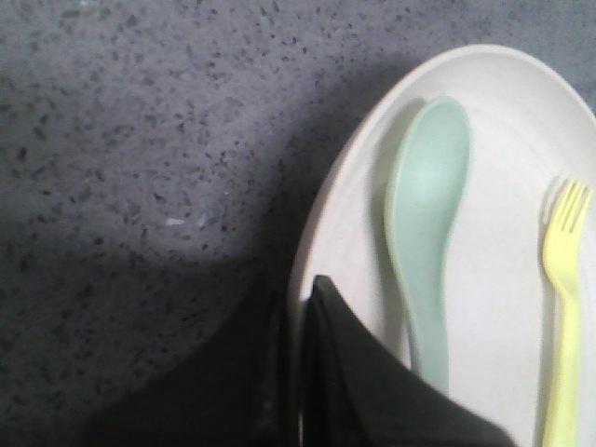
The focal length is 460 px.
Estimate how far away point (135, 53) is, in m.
0.125
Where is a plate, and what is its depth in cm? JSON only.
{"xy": [533, 125], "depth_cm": 20.5}
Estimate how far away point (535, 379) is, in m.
0.210
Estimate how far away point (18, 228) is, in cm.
10.5
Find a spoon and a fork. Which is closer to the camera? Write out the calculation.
Spoon: pixel (426, 177), depth ≈ 17.2 cm
Fork: pixel (562, 239), depth ≈ 22.2 cm
Comparison: 17.2 < 22.2
Closer: spoon
